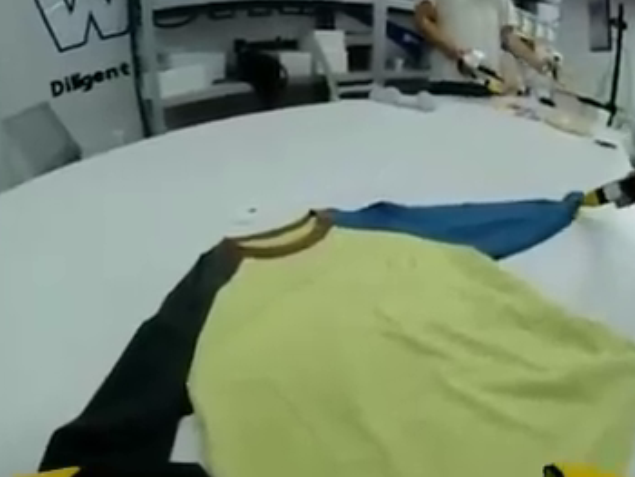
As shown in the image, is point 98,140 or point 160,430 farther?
point 98,140

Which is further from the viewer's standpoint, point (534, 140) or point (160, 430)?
point (534, 140)

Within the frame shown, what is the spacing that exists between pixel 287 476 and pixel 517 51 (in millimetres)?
1811

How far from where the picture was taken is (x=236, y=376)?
271 millimetres

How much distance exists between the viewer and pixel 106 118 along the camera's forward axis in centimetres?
219.5

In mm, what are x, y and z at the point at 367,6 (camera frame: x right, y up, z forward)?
(382, 1860, 2634)

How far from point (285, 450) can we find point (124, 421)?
11.7 centimetres

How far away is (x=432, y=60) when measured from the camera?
1559mm

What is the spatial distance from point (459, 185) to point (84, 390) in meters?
0.58

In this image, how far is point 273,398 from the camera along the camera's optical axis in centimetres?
25.2

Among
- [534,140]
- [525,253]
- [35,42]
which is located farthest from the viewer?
[35,42]

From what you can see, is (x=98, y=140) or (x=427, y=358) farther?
(x=98, y=140)

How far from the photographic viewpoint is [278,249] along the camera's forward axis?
0.42m

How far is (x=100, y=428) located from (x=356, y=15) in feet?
11.19

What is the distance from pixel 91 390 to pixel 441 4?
1736 millimetres

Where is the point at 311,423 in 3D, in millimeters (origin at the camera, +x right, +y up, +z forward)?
(-4, -122, 234)

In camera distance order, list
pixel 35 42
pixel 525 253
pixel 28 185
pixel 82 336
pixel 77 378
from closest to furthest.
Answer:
pixel 77 378, pixel 82 336, pixel 525 253, pixel 28 185, pixel 35 42

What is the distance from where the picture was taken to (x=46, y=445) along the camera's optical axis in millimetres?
206

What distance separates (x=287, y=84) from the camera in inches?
87.72

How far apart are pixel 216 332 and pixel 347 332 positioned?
111mm

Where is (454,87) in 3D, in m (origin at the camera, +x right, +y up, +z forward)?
(0.573, 0.661, 1.488)

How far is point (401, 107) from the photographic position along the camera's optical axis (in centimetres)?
116.2

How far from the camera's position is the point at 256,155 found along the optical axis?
0.73 m
